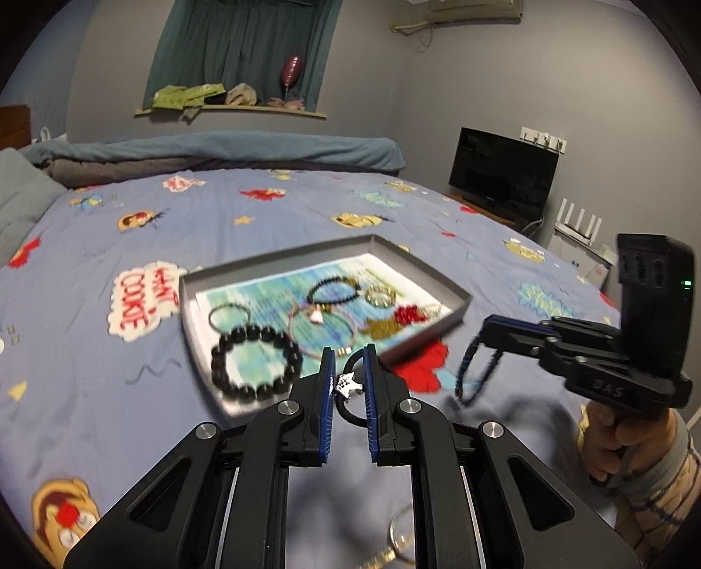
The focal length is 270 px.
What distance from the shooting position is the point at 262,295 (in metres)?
0.303

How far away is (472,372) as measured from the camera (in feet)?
0.806

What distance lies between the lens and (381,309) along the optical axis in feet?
1.046

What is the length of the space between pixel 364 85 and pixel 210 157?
74.37 inches

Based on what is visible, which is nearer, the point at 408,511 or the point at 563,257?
the point at 408,511

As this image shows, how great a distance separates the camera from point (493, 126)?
4.694 ft

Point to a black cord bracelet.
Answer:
[351,385]

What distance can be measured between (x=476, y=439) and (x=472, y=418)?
0.160 metres

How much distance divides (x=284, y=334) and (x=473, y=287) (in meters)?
0.303

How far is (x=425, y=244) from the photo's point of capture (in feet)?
1.708

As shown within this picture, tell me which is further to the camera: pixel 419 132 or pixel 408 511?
pixel 419 132

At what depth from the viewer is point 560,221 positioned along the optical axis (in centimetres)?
112.7

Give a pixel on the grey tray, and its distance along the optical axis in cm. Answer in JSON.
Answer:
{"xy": [456, 313], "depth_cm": 29.0}

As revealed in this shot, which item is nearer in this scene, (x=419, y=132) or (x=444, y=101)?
(x=444, y=101)

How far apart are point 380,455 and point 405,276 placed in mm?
335

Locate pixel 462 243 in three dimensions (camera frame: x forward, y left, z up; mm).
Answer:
(566, -249, 103)

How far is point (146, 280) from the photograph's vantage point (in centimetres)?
27.6

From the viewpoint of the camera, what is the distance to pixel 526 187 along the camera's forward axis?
123.1 centimetres

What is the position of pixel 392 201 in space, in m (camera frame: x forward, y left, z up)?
(0.786, -0.125, 0.268)

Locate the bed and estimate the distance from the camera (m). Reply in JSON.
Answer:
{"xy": [132, 394], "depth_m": 0.155}
